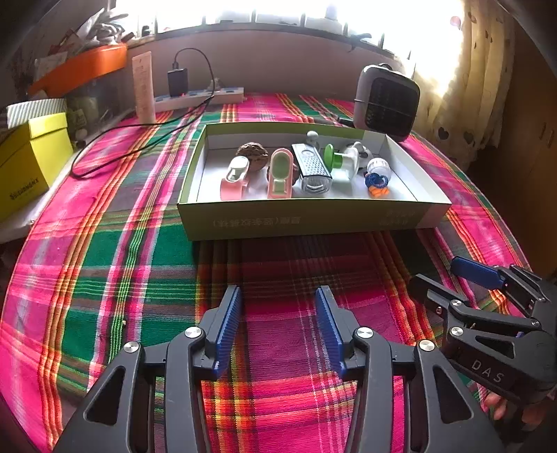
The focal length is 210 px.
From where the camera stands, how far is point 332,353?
2.97 inches

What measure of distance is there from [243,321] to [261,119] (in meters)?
0.32

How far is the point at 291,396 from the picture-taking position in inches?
3.57

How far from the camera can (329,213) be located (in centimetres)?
14.6

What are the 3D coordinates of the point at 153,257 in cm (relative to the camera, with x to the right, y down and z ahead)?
(-9.2, 1.5, 13.8)

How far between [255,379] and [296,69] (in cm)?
67.4

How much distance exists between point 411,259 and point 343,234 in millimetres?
65

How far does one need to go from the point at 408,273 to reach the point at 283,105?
0.42 meters

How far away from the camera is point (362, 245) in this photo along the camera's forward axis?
16.2 cm

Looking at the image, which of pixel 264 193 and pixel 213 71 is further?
pixel 213 71

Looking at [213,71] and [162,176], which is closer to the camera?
[162,176]

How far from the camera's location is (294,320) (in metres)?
0.12

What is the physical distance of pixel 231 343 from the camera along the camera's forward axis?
0.280ft

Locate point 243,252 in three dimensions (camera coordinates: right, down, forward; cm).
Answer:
(-2.5, 1.0, 14.9)

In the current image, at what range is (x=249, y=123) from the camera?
0.725 ft

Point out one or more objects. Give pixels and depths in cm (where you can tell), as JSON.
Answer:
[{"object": "box", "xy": [306, 218], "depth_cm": 14.6}, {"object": "walnuts", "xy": [252, 153], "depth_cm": 19.1}, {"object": "grater", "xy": [312, 167], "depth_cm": 18.2}, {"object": "pink clips", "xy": [237, 176], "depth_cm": 16.8}, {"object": "blue cord", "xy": [376, 181]}]

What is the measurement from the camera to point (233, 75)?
1.508 feet
